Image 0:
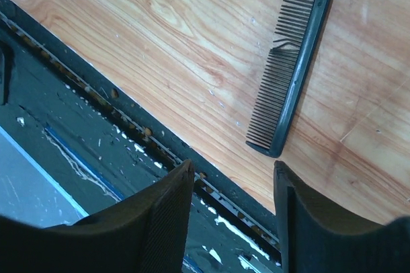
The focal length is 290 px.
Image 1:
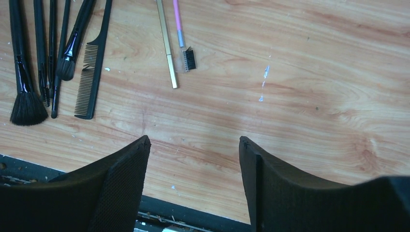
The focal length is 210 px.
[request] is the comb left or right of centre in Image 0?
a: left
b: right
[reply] b
